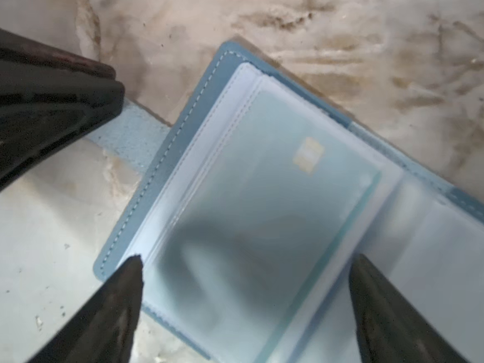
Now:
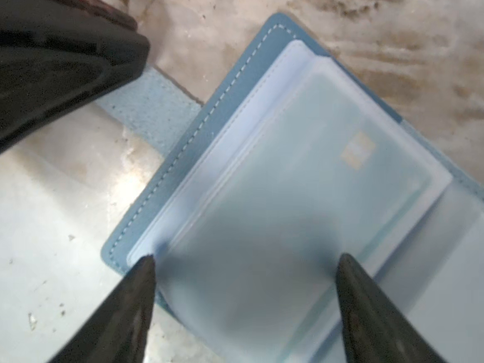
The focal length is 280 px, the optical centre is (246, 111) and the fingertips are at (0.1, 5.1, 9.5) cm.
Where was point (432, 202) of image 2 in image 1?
[387, 196]
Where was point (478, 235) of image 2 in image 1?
[434, 223]
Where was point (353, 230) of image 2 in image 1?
[315, 229]
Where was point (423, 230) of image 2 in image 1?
[383, 222]
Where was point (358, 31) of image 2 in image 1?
[296, 40]
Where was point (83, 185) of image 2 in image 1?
[74, 199]
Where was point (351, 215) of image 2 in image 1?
[310, 215]
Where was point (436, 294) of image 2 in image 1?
[402, 282]
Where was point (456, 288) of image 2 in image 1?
[419, 275]
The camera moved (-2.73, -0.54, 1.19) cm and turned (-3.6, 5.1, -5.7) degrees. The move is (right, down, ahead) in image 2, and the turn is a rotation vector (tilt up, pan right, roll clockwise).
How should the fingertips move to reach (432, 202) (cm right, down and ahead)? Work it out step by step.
Match in image 1: (387, 196)
Lens distortion: small
Without the rotation = (387, 196) rotated by (3.6, -5.1, 5.7) degrees = (347, 186)
Shift in x = 347 - 432 = -85 px
Pixels from centre = 347 - 246 = 101 px
Depth = (focal length * move right - pixels from centre * move ahead) / shift = (280 * (-2.73) - 101 * 1.19) / (-85) = (-764.4 - 120.19) / (-85) = -884.59 / (-85) = 10.4 cm
Right of the camera ~ 6.9 cm
Down from the camera ~ 3.1 cm
From the fingertips = (right, down, depth) - fingertips = (6.9, 3.1, 10.4) - (0.1, 5.1, 9.5) = (6.8, -2.0, 0.9) cm
Is that point where the fingertips would close? no
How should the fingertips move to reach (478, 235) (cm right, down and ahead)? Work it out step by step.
Match in image 1: (434, 223)
Lens distortion: small
Without the rotation = (434, 223) rotated by (3.6, -5.1, 5.7) degrees = (386, 213)
Shift in x = 386 - 478 = -92 px
Pixels from centre = 386 - 246 = 140 px
Depth = (focal length * move right - pixels from centre * move ahead) / shift = (280 * (-2.73) - 140 * 1.19) / (-92) = (-764.4 - 166.6) / (-92) = -931 / (-92) = 10.1 cm
Right of the camera ~ 8.4 cm
Down from the camera ~ 4.2 cm
From the fingertips = (right, down, depth) - fingertips = (8.4, 4.2, 10.1) - (0.1, 5.1, 9.5) = (8.3, -0.9, 0.6) cm
Is that point where the fingertips would close? no
